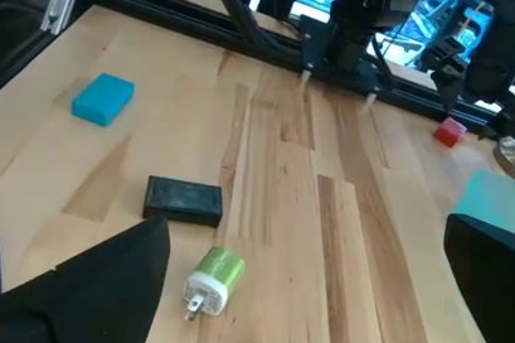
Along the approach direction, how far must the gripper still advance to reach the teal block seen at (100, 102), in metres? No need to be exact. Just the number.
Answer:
0.28
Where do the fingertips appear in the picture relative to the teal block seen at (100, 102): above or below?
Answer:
below
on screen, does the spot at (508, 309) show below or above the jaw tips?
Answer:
below
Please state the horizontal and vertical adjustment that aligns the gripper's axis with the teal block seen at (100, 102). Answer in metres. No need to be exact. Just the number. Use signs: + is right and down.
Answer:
-0.18, 0.03
